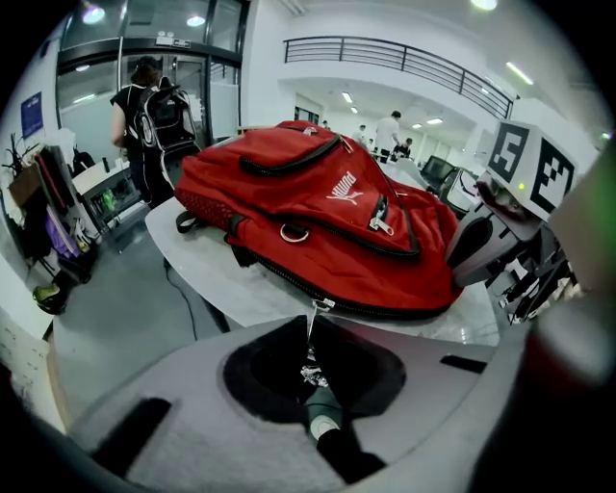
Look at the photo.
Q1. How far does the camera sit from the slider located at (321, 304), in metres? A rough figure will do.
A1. 0.13 m

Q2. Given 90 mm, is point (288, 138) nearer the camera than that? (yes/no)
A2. no

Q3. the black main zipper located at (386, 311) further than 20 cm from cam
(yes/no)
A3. no

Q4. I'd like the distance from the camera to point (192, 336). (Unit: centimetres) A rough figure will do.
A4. 59 cm

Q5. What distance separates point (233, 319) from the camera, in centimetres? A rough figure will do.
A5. 11 cm

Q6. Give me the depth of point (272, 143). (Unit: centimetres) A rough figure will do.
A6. 16 cm

